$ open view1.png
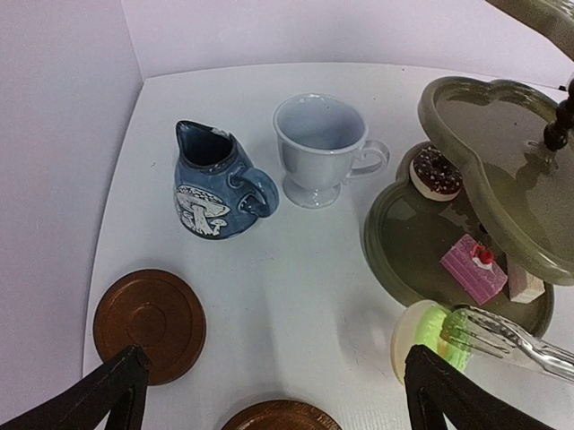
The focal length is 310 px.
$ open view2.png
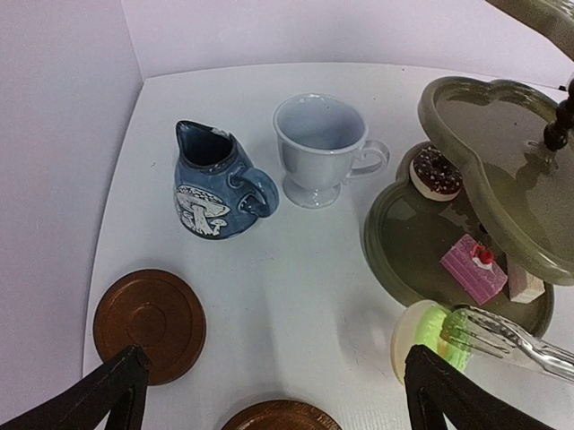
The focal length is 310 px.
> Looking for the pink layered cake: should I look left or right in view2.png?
right
